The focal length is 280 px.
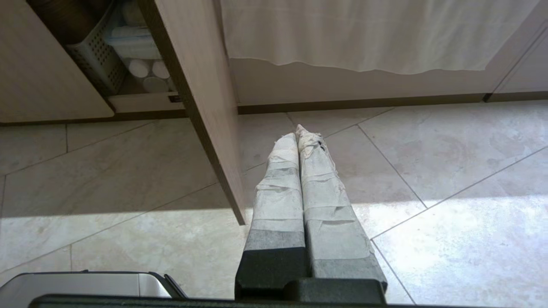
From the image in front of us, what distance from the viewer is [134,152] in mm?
917

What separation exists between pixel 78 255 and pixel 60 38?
57.7 centimetres

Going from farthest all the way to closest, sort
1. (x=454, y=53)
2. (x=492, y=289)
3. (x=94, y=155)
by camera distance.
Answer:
(x=94, y=155) → (x=454, y=53) → (x=492, y=289)

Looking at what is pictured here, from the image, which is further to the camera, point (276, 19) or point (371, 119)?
point (371, 119)

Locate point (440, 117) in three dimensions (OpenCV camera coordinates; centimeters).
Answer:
(56.6, -13.1, 94.6)

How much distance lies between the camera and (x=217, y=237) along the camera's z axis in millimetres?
744

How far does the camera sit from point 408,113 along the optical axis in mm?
961

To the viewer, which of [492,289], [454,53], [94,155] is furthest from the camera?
[94,155]

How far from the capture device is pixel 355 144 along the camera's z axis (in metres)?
0.90

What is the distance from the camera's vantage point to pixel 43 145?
37.56 inches

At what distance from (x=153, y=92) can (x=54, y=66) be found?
0.26m

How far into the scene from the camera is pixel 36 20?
0.65 meters

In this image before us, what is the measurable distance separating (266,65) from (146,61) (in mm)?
371

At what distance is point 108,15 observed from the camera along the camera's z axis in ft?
2.88

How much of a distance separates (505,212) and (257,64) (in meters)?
0.80

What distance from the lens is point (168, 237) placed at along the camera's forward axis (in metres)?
0.75

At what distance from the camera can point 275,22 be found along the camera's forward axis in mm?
686

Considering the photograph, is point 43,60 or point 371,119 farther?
point 371,119

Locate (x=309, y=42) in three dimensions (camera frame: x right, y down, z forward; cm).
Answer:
(9.0, -30.0, 73.4)

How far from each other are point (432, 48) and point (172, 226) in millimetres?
860

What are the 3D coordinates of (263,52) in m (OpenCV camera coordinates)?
(-0.032, -0.279, 0.749)

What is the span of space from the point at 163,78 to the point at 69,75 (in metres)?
0.25

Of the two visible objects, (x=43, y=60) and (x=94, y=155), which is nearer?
(x=43, y=60)
